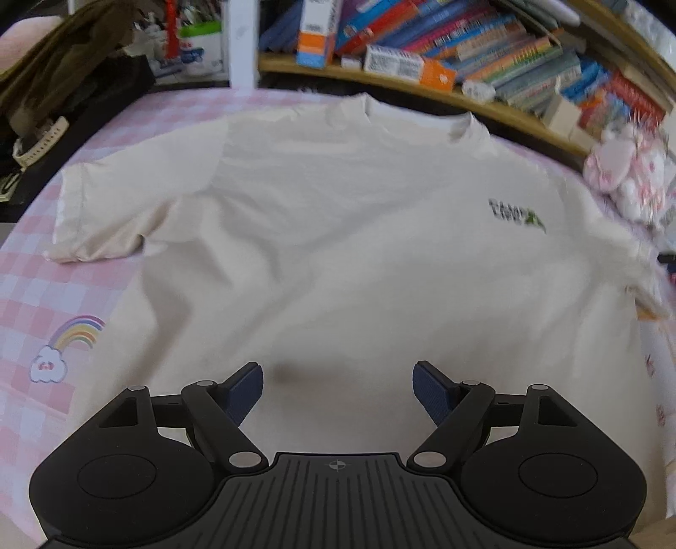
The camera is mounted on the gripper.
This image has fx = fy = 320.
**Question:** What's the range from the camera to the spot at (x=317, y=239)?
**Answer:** It's 238 millimeters away.

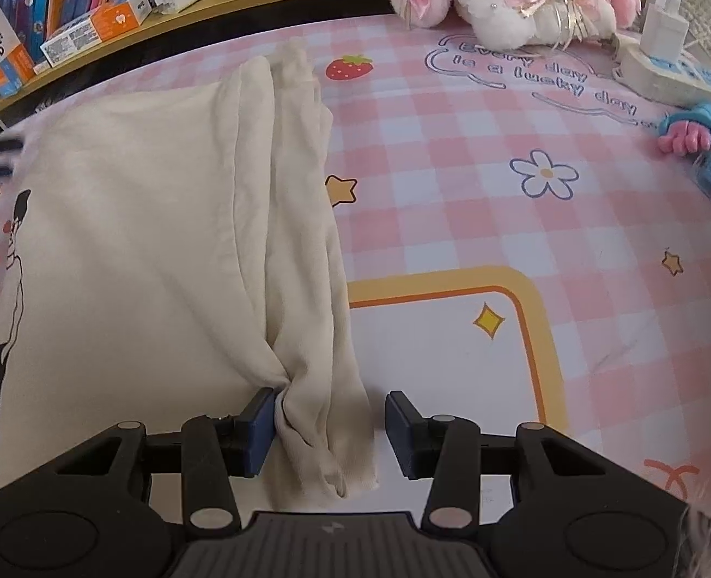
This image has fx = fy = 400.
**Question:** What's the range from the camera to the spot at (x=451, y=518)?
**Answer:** It's 57 millimeters away.

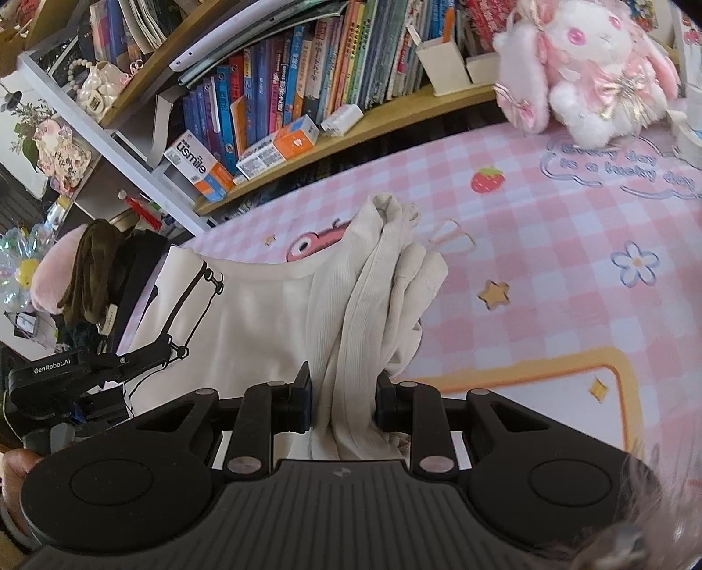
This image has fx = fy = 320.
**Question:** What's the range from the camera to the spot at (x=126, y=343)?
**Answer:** It's 592 millimeters away.

